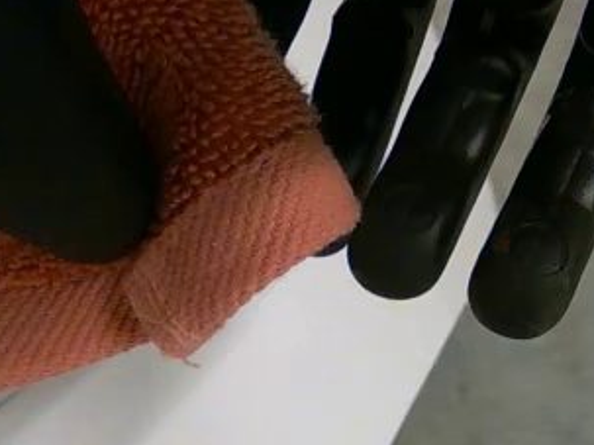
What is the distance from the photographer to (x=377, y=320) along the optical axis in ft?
1.20

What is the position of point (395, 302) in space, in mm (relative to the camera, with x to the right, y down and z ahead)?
(49, 41, 390)

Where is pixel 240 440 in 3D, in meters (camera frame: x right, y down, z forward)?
(-0.019, 0.074, 0.257)

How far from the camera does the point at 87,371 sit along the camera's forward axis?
0.21 meters

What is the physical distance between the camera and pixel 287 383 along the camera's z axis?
289 millimetres

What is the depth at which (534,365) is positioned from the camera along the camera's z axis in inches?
25.47

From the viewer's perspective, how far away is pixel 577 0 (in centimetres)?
53.8

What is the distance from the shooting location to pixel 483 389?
67.5 cm

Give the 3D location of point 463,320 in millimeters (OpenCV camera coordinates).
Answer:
(142, 85, 659)

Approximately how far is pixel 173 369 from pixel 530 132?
41.3cm

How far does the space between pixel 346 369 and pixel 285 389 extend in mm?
50

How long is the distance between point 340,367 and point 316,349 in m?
0.02

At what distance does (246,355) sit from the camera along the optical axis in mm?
272

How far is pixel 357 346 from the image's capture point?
0.34 meters

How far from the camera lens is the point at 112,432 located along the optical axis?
211 mm
